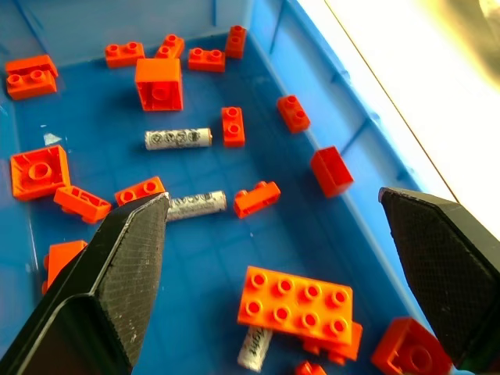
[request] length the large orange brick at pixel (296, 301) please
Measure in mm. Just the number.
[reply] 59
[request] How wide does the hand have to open to take the large orange brick at pixel (296, 301)? Measure in mm. Just the number.
[reply] 29
[request] distance camera the large orange brick at pixel (296, 301)
Measure in mm. Just the number.
[reply] 163
